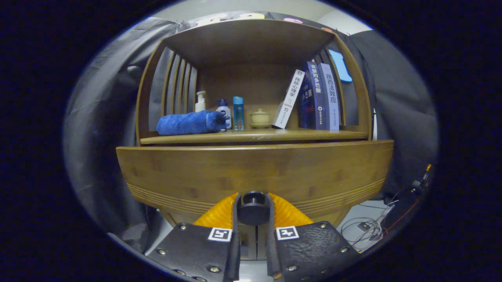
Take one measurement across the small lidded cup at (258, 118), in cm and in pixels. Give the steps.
Actual size ≈ 7.0 cm
Edges: (250, 118), (269, 118)
Size in pixels = 269 - 250 = 19 px
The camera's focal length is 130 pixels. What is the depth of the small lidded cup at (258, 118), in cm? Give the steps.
Depth = focal length × actual size / size in pixels = 130 × 7.0 / 19 = 47.9 cm
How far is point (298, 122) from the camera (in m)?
0.540
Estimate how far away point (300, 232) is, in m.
0.062
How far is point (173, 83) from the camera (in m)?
0.328
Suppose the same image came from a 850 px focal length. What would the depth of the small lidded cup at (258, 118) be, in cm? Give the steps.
Depth = focal length × actual size / size in pixels = 850 × 7.0 / 19 = 313.2 cm
